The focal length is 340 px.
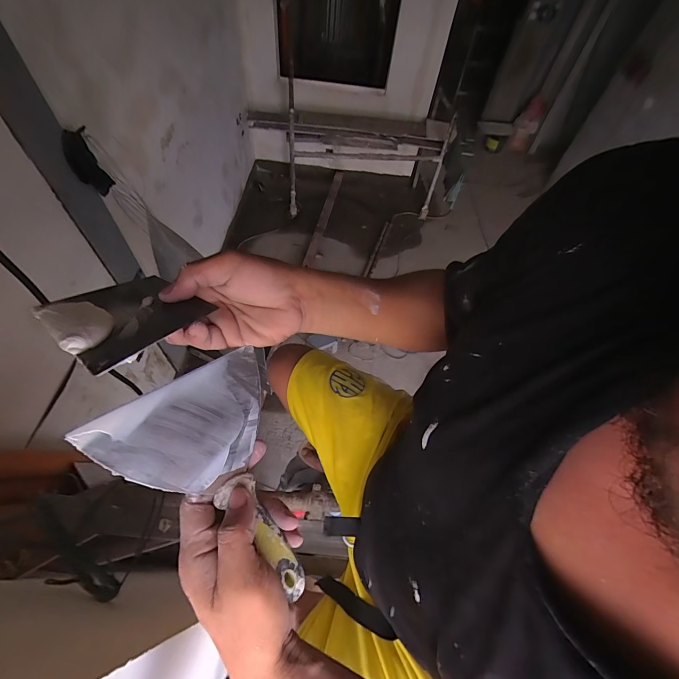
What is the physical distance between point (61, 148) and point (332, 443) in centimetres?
176.2

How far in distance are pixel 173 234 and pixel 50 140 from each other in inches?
22.57

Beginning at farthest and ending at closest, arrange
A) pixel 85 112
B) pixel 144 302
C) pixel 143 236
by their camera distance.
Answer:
pixel 143 236 → pixel 85 112 → pixel 144 302

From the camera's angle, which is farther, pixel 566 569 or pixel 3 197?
pixel 3 197

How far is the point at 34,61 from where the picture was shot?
1.294 meters

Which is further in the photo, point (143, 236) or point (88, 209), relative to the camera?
point (143, 236)

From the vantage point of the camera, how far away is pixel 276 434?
8.918 feet

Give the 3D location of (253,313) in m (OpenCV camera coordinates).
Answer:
(-0.078, -0.024, 0.309)

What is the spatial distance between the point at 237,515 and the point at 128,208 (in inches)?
85.19

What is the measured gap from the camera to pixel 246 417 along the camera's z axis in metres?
0.293

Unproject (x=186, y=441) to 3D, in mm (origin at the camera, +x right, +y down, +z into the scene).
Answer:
(-119, 79, 265)

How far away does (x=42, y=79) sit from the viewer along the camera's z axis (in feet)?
4.398

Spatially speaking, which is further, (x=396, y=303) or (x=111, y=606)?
(x=111, y=606)

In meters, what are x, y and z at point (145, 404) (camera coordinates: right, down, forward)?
(-0.145, 0.049, 0.256)

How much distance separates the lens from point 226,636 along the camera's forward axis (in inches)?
8.73

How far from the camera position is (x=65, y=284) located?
5.417 feet

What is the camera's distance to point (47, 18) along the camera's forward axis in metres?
1.318

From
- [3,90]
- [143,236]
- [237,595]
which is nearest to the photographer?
[237,595]

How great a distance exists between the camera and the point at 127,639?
549mm

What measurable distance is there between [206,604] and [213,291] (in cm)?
23.3

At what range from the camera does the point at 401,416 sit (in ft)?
1.879

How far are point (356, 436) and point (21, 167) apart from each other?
1.707 metres

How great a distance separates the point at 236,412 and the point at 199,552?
0.101 metres
